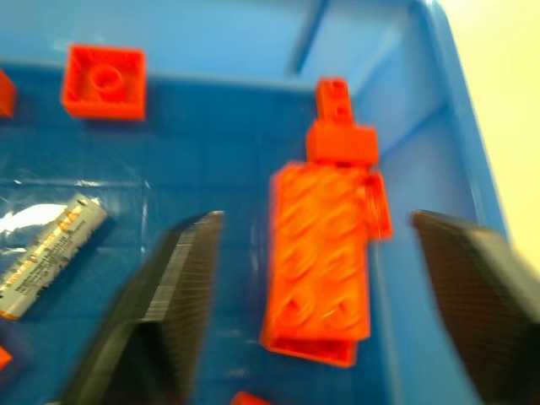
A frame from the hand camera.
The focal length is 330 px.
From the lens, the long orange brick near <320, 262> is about 0.129 m away.
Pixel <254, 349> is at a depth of 0.137 m.
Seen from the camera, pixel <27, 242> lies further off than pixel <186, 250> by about 0.065 m.
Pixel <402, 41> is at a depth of 0.147 m.
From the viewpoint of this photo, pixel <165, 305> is 0.061 m away.
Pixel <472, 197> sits 0.109 m from the camera.
